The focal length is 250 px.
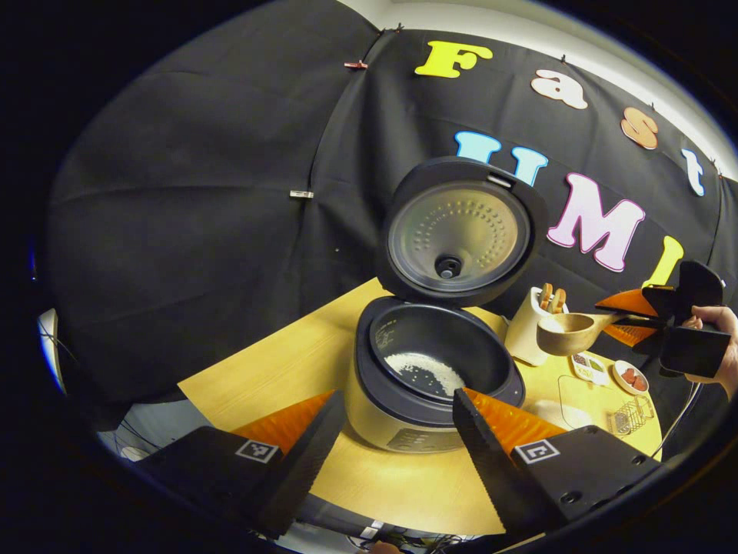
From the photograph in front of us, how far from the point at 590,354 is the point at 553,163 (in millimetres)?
784

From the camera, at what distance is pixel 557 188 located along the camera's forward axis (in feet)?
1.95

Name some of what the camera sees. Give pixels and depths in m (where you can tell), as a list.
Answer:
- wooden spoon (575, 333)
- rice cooker (434, 377): 0.374 m

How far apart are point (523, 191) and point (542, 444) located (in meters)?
0.30

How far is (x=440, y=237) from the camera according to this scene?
1.105 feet

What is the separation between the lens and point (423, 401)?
0.22m

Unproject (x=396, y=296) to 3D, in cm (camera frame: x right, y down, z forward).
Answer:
(4.5, 3.7, 40.3)

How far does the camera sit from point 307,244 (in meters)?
0.97

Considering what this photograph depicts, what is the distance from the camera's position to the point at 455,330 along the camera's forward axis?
15.18 inches

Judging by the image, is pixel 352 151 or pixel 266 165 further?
pixel 352 151

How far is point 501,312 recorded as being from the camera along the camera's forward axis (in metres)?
0.77

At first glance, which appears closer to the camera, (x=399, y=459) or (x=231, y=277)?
(x=399, y=459)

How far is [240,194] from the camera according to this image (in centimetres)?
67.1

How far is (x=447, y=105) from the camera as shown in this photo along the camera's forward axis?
2.219ft

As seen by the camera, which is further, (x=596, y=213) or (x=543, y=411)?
(x=596, y=213)

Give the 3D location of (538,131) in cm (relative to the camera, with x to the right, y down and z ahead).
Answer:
(57.2, -60.0, 56.1)

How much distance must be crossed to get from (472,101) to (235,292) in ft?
3.89

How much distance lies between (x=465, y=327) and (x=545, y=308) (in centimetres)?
30.4
